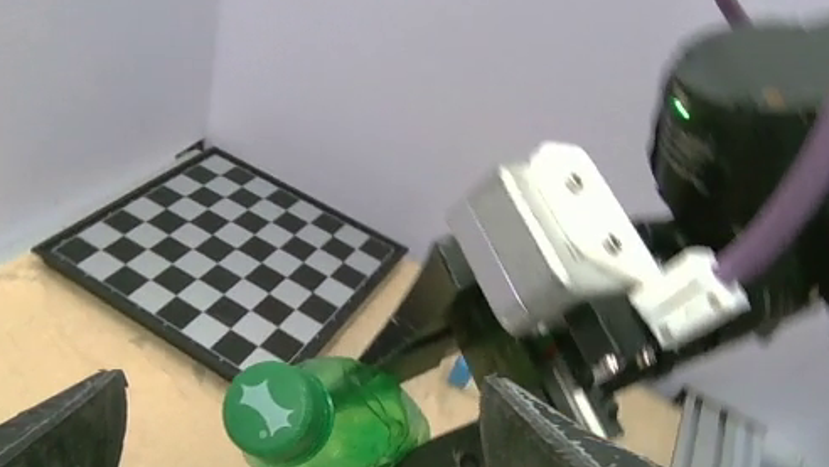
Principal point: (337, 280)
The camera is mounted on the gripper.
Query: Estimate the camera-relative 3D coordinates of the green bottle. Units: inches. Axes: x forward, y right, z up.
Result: (8.4, -0.2, -1.9)
